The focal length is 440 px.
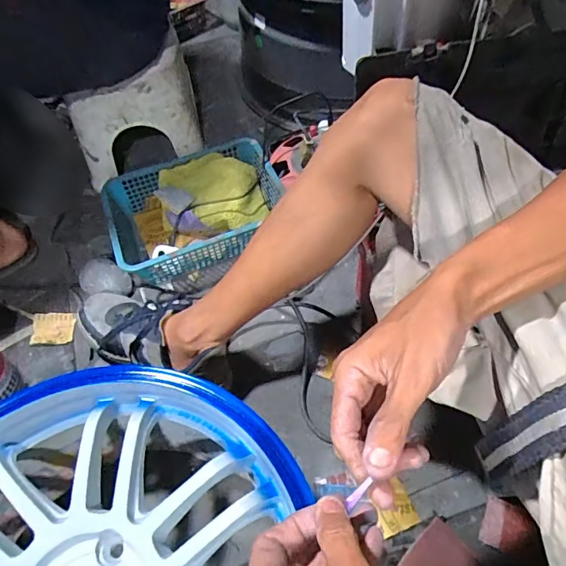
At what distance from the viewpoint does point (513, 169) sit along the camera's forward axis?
0.422 meters

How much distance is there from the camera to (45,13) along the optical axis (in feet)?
1.870

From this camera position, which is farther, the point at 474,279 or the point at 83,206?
the point at 83,206

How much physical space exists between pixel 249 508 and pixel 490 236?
0.307 metres

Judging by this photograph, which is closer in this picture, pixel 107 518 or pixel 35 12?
pixel 107 518

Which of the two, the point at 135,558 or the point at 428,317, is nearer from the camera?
the point at 428,317

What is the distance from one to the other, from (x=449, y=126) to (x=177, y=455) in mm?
528

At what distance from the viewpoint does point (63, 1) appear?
21.98 inches

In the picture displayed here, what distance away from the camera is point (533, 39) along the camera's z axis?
54.3 cm

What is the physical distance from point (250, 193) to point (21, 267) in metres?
0.417

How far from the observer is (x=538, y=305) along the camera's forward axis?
13.63 inches

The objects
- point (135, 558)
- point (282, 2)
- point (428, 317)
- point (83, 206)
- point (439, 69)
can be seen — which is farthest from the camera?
point (83, 206)

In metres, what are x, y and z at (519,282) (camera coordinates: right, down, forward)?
(0.173, 0.000, 0.324)

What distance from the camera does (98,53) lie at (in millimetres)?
671

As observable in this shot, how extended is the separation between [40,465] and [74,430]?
2.46 inches

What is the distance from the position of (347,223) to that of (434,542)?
386mm

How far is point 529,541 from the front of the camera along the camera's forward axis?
0.521 meters

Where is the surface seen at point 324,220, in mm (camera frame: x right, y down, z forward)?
(47, -70, 503)

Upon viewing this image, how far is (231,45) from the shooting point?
41.85 inches

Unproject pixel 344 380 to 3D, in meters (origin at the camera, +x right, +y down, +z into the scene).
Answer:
(0.042, 0.066, 0.303)

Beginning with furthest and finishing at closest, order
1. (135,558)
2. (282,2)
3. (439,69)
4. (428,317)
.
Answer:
(282,2)
(439,69)
(135,558)
(428,317)

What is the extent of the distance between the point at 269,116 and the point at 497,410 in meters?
0.799

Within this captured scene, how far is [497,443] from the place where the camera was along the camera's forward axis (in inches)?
14.44
